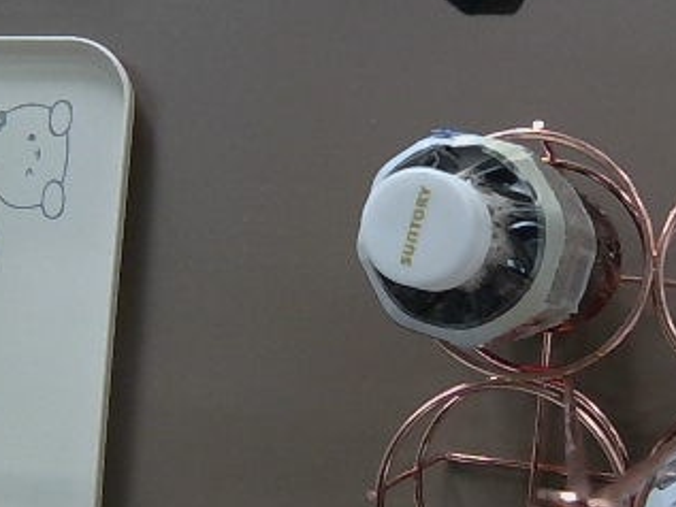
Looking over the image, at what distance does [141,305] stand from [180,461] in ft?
0.252

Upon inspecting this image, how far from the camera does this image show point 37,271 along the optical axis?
50.6 centimetres

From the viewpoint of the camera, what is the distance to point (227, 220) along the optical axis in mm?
488

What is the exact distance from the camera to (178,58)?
50.4cm

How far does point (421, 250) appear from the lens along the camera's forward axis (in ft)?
0.866

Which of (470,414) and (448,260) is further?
(470,414)

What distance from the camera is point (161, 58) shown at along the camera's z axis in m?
0.506

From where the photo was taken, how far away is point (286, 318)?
47.6 cm

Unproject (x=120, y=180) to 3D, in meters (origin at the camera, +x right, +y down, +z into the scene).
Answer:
(-0.104, -0.036, 0.493)

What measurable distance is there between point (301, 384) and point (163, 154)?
0.436 ft

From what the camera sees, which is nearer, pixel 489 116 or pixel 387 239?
pixel 387 239

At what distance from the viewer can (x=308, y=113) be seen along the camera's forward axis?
485 millimetres

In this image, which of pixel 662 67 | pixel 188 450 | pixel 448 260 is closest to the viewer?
pixel 448 260

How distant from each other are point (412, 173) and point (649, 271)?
20.7 cm

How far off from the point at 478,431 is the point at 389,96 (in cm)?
16.4

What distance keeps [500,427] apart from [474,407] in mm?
14

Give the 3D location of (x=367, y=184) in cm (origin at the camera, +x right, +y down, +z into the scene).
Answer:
(1.4, -3.3, 47.5)

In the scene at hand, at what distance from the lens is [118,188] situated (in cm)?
49.3

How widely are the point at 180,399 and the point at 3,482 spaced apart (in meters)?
0.095

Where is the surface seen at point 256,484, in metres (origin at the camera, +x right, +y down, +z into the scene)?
(-0.037, 0.108, 0.470)

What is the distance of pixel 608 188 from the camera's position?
44.2 cm

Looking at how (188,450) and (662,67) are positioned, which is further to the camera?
(188,450)

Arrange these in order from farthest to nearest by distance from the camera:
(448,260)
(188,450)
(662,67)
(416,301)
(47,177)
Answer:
(47,177), (188,450), (662,67), (416,301), (448,260)
